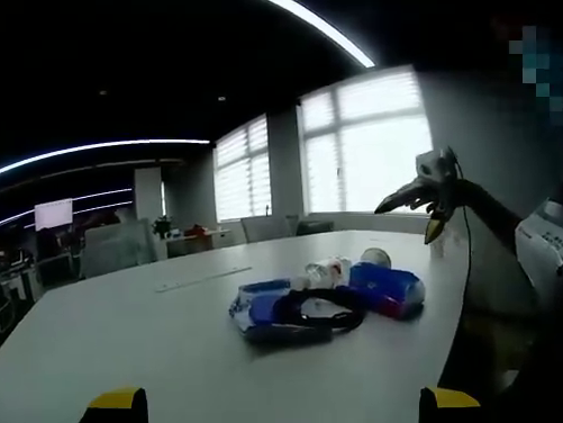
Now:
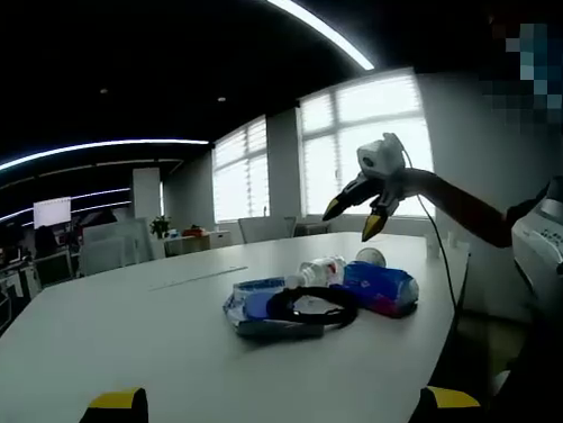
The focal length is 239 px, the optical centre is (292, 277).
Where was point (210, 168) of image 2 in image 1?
[212, 167]
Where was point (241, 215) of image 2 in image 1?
[243, 214]
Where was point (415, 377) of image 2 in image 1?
[423, 380]
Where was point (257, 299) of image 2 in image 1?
[264, 302]
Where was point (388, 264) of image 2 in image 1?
[393, 265]
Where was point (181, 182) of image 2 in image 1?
[182, 182]
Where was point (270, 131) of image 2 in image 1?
[271, 129]
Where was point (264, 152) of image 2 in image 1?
[265, 151]
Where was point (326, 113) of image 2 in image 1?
[327, 111]
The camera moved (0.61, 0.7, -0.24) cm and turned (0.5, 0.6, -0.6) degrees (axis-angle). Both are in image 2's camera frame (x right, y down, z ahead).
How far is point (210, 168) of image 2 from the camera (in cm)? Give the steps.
In image 1: (212, 167)
Lens distortion: too large to triangulate
Estimated depth ≈ 452.0 cm
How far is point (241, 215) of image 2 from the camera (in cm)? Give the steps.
In image 1: (243, 214)
Lens distortion: small
Without the rotation = (243, 214) rotated by (-0.5, -0.6, 0.6) degrees = (241, 216)
Disparity in y = 216 − 215 = 1 px, too small to triangulate
Estimated depth ≈ 415.8 cm
